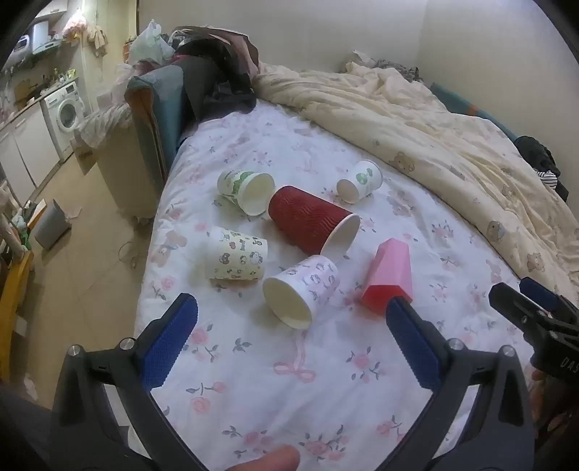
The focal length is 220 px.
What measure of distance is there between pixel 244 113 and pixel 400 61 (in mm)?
1421

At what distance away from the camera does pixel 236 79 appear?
0.868 m

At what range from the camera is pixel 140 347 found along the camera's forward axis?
0.060m

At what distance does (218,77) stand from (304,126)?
0.550 meters

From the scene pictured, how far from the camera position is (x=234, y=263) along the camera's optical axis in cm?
24.7

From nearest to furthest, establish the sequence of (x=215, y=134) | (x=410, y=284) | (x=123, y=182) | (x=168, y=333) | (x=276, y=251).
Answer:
1. (x=168, y=333)
2. (x=410, y=284)
3. (x=276, y=251)
4. (x=215, y=134)
5. (x=123, y=182)

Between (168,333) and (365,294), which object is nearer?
(168,333)

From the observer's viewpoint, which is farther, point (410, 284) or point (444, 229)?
point (444, 229)

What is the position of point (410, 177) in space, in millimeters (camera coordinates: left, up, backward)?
(-304, 140, -497)

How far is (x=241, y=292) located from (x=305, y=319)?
0.093 metres

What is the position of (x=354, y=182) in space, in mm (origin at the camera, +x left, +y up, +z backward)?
(-116, 90, -386)

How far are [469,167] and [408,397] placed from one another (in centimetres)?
63.0

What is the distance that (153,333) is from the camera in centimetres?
7.0

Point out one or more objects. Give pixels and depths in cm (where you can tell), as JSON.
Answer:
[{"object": "grey bin", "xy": [50, 224]}, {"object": "white cartoon cup", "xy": [235, 257], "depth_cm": 24.7}, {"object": "green-print cup", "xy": [246, 190], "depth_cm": 32.9}, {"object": "floral bed sheet", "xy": [289, 362], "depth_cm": 22.0}, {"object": "pink faceted cup", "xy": [391, 275], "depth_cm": 24.9}, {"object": "big red ribbed cup", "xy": [307, 221], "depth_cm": 28.8}]

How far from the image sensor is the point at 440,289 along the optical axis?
0.996 feet

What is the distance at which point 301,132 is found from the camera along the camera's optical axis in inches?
23.61

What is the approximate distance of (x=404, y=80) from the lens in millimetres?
882

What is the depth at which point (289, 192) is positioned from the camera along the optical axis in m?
0.325
